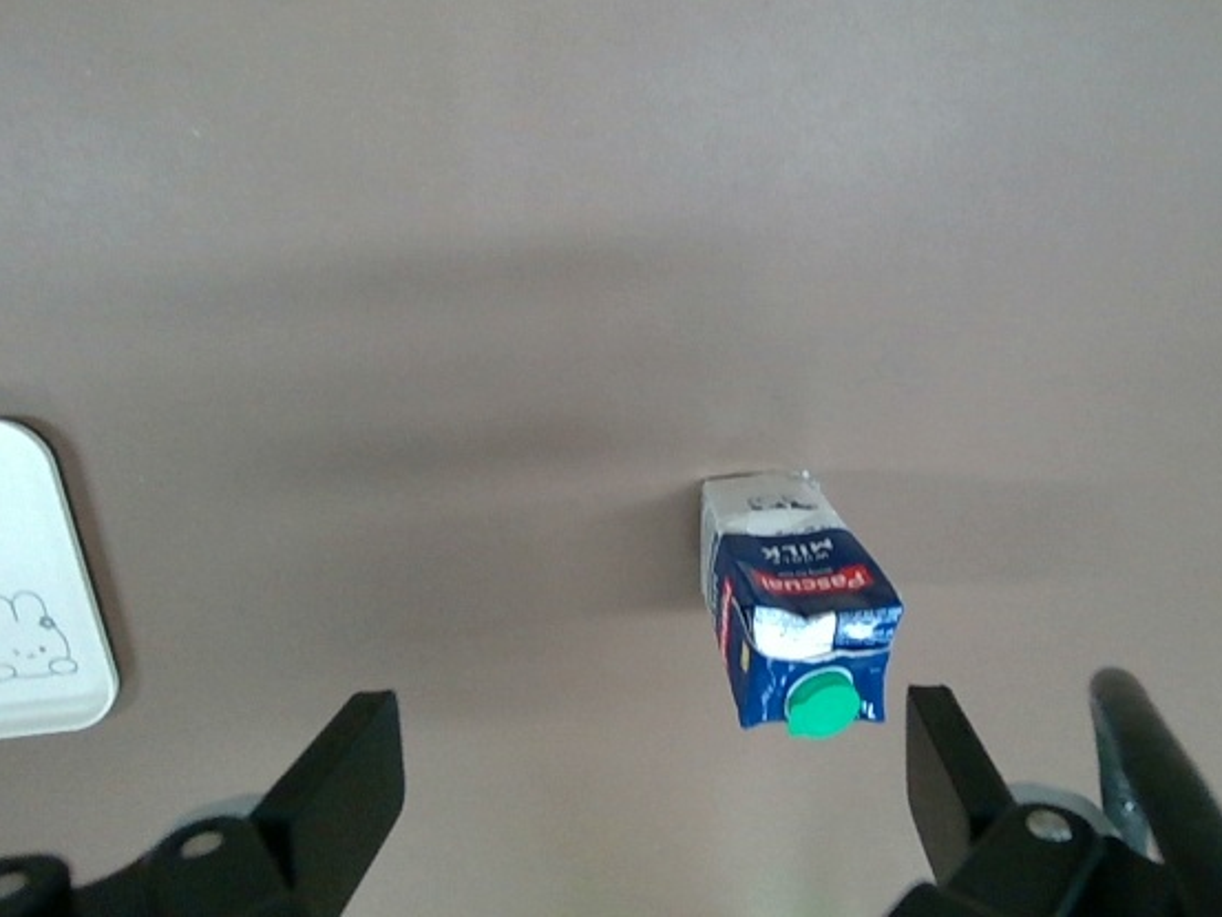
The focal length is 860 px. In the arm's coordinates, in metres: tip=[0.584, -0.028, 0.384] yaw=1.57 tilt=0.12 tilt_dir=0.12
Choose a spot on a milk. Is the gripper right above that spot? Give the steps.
Milk: pixel (794, 619)
Spot straight below the gripper: (677, 340)
Gap right in the image ≈ 0.051 m
Gap up in the image ≈ -0.085 m
Image right, in the arm's axes = (cos(yaw), sin(yaw)) = (cos(1.57), sin(1.57)) = (0.001, 1.000)
Image up, in the arm's axes = (-sin(yaw), cos(yaw)) = (-1.000, 0.001)
Move = gap right × image right + gap up × image up = 0.051 × (0.001, 1.000) + (-0.085) × (-1.000, 0.001) = (0.085, 0.051) m
Goal = tip + move = (0.584, -0.028) + (0.085, 0.051) = (0.669, 0.023) m
Distance to move = √(0.085² + 0.051²) = 0.099 m
Lined up (within 0.02 m)? 0.099 ≥ 0.02, so no
